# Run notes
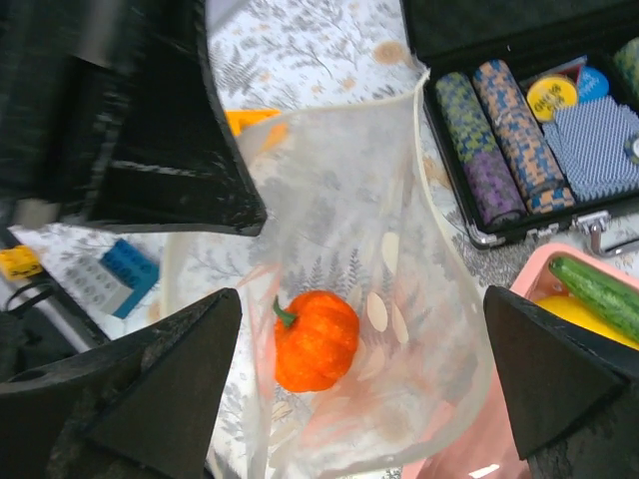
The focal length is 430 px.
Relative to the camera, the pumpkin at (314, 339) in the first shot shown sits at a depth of thirty-three centimetres.
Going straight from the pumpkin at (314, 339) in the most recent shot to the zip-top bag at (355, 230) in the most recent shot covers fifteen centimetres.
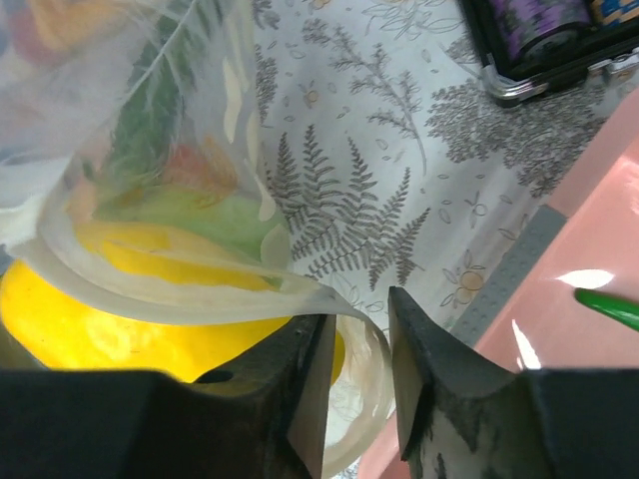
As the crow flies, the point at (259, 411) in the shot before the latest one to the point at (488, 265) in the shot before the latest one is twenty-five centimetres.
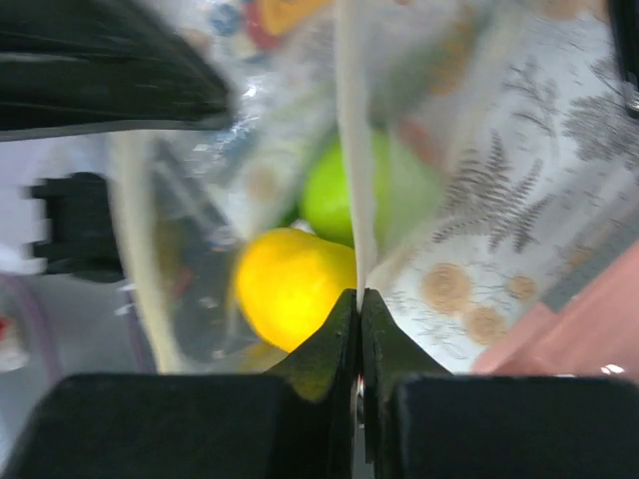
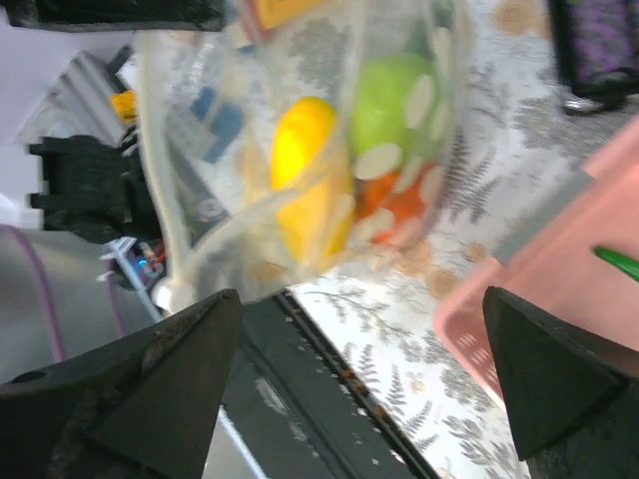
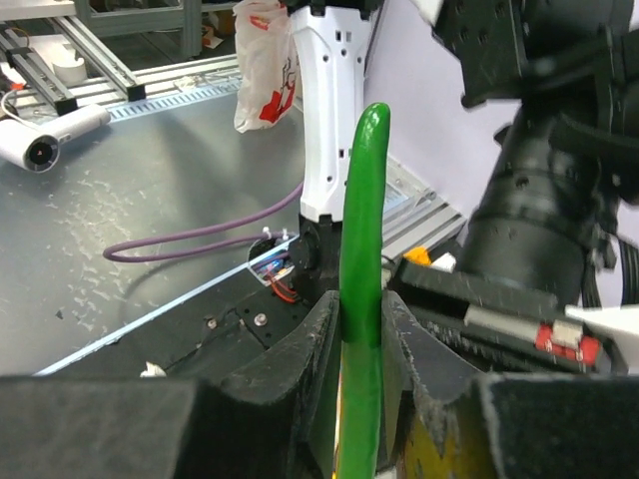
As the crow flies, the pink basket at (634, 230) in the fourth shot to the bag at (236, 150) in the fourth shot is forty centimetres.
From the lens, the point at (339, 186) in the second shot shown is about twenty-eight centimetres away.
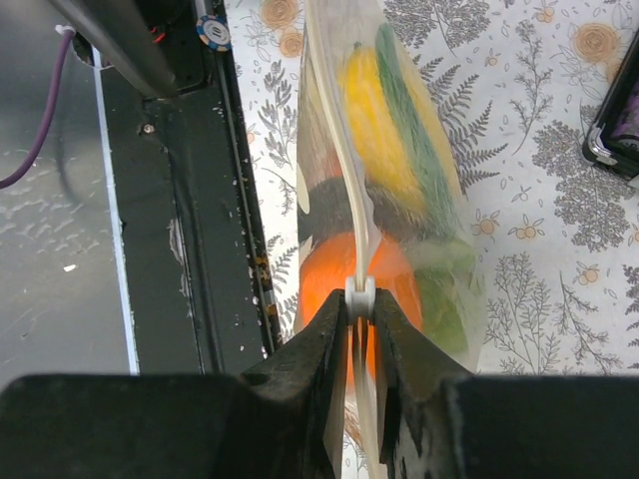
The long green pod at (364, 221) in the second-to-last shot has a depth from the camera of thirteen centimetres.
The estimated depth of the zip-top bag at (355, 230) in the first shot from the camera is forty-five centimetres.
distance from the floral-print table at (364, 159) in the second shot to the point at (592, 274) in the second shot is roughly fifteen centimetres
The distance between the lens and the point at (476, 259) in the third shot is thirty-two centimetres.
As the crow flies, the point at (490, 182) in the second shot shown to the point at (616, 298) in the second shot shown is nine centimetres.
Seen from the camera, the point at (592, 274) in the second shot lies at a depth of twenty-two centimetres.
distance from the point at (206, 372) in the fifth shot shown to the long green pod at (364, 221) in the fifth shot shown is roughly forty centimetres
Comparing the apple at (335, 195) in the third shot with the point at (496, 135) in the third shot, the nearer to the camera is the apple at (335, 195) in the third shot.
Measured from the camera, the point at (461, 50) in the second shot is twenty-five centimetres away.
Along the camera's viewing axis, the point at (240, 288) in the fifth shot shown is fifty-four centimetres out.
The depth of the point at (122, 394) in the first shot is eight centimetres.
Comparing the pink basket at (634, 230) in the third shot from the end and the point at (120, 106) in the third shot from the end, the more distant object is the point at (120, 106) in the third shot from the end.
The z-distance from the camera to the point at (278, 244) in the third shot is twenty-one centimetres.
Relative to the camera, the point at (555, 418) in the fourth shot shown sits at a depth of nine centimetres.
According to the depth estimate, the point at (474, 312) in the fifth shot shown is seventeen centimetres from the camera.
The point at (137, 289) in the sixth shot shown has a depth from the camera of forty-two centimetres.
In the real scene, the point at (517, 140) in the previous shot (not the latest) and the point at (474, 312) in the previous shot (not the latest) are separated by nine centimetres, point to point.
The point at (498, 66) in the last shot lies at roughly thirty-eight centimetres from the camera.
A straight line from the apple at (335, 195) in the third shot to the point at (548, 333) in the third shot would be nineteen centimetres long.
